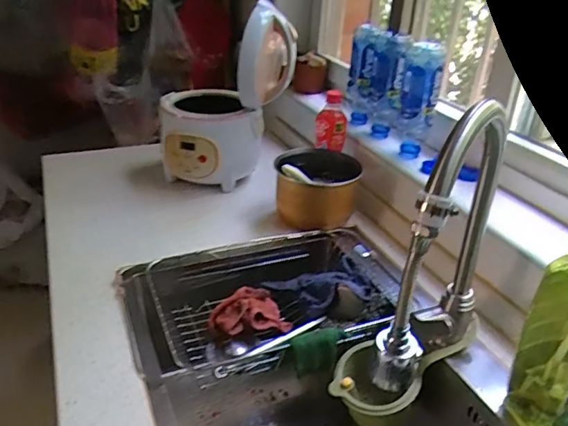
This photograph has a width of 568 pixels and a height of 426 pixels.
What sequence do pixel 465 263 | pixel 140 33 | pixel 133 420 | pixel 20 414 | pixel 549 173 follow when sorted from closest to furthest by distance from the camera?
pixel 133 420 < pixel 465 263 < pixel 549 173 < pixel 140 33 < pixel 20 414

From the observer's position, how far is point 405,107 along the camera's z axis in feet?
2.941

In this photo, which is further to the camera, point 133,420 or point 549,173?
point 549,173

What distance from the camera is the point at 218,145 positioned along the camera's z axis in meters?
0.922

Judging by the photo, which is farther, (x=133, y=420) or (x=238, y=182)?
(x=238, y=182)

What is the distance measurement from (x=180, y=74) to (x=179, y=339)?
29.41 inches

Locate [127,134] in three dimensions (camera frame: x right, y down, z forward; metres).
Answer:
(-0.382, -0.192, 1.259)

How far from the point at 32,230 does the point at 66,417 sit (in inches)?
49.85

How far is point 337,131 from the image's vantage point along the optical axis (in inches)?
38.43

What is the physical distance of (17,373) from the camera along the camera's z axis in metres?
1.537

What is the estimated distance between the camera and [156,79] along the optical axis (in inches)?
49.67

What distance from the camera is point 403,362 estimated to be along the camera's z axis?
0.519 m

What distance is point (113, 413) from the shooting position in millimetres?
576

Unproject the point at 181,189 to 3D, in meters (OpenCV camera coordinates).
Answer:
(-0.204, -0.048, 1.028)

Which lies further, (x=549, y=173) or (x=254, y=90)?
(x=254, y=90)

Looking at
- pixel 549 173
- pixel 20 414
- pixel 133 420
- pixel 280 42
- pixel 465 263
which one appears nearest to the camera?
pixel 133 420

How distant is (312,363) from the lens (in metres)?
0.686

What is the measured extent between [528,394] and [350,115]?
63.6 centimetres

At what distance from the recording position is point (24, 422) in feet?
4.883

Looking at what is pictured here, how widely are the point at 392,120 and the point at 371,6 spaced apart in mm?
508

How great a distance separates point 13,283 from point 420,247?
1.733m

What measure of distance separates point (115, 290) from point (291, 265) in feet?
0.989

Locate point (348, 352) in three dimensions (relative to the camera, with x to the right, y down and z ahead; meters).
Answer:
(0.094, 0.204, 0.750)
